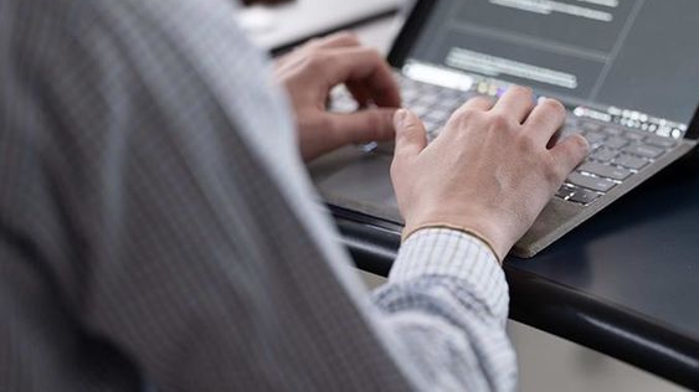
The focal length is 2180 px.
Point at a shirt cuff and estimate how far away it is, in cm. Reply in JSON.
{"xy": [453, 263], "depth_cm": 151.2}
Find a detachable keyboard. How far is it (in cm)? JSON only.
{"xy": [600, 135], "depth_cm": 179.5}
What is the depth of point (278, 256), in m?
1.338
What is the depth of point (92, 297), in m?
1.311
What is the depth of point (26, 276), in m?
1.306
